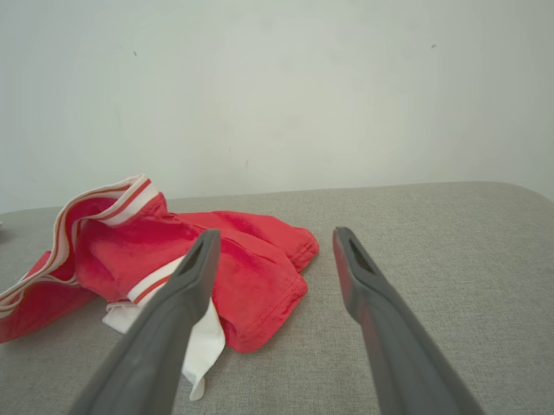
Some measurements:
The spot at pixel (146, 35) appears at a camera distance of 54.2 centimeters.
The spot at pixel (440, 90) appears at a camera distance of 54.1 centimeters.
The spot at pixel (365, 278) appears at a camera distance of 8.3 centimeters.
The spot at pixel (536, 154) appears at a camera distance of 57.8 centimeters.
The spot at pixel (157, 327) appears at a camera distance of 6.8 centimeters.
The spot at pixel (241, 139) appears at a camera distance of 62.4 centimeters.
